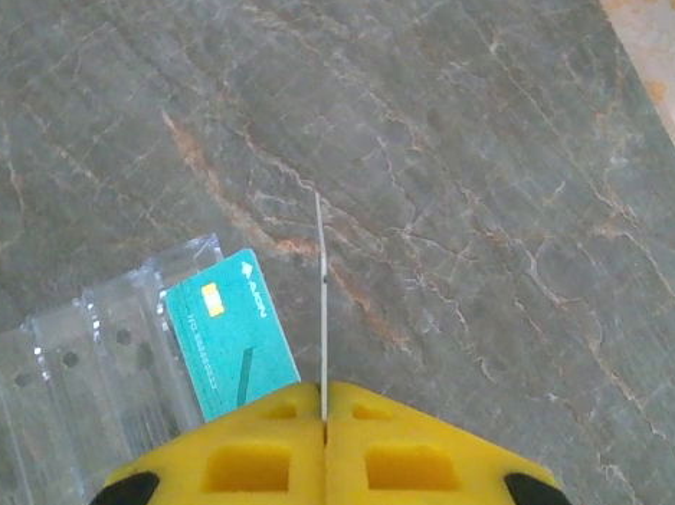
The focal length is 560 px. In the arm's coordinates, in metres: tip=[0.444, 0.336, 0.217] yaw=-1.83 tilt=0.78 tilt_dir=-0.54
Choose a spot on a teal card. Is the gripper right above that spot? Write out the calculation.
Teal card: at (232, 341)
Where the gripper would land: (253, 390)
Offset right in the image ≈ -0.007 m
Offset up in the image ≈ 0.016 m
Image right, in the arm's axes = (cos(yaw), sin(yaw)) = (cos(-1.83), sin(-1.83)) = (-0.256, -0.967)
Image up, in the arm's axes = (-sin(yaw), cos(yaw)) = (0.967, -0.256)
Move = offset right × image right + offset up × image up = -0.007 × (-0.256, -0.967) + 0.016 × (0.967, -0.256) = (0.017, 0.003) m
New position = tip + move = (0.444, 0.336) + (0.017, 0.003) = (0.461, 0.339) m
Distance to move = √(0.017² + 0.003²) = 0.017 m
Lined up (within 0.02 m)? 0.017 < 0.02, so yes
